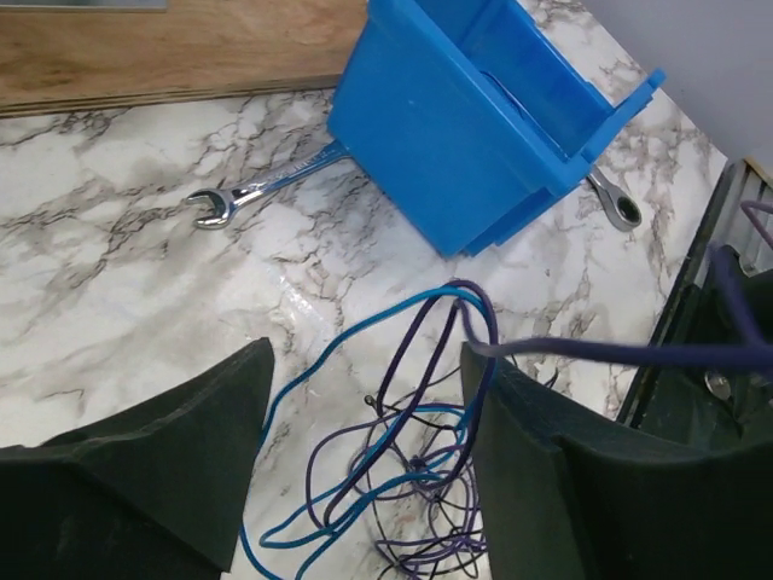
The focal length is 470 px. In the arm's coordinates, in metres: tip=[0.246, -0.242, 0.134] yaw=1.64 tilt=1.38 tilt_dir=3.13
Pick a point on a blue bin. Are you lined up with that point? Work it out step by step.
Blue bin: at (465, 115)
Spot straight below the gripper: (285, 430)
Offset right in the image ~ 0.056 m
Offset up in the image ~ 0.147 m
Image right, in the arm's axes = (cos(yaw), sin(yaw)) = (cos(1.64), sin(1.64)) = (-0.069, 0.998)
Image up, in the arm's axes = (-sin(yaw), cos(yaw)) = (-0.998, -0.069)
Move = offset right * image right + offset up * image up = 0.056 * (-0.069, 0.998) + 0.147 * (-0.998, -0.069) = (-0.151, 0.046) m
Goal = tip + move = (0.246, -0.242) + (-0.151, 0.046) = (0.095, -0.196) m
Length of the move = sqrt((-0.151)**2 + 0.046**2) = 0.158 m
Lined up (within 0.02 m)? 0.158 >= 0.02, so no
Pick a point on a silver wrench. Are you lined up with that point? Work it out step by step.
Silver wrench: at (226, 202)
Spot straight below the gripper: (285, 430)
Offset right in the image ~ -0.051 m
Offset up in the image ~ 0.124 m
Image right, in the arm's axes = (cos(yaw), sin(yaw)) = (cos(1.64), sin(1.64)) = (-0.069, 0.998)
Image up, in the arm's axes = (-sin(yaw), cos(yaw)) = (-0.998, -0.069)
Move = offset right * image right + offset up * image up = -0.051 * (-0.069, 0.998) + 0.124 * (-0.998, -0.069) = (-0.120, -0.059) m
Goal = tip + move = (0.246, -0.242) + (-0.120, -0.059) = (0.126, -0.301) m
Length of the move = sqrt((-0.120)**2 + (-0.059)**2) = 0.134 m
Lined up (within 0.02 m)? 0.134 >= 0.02, so no
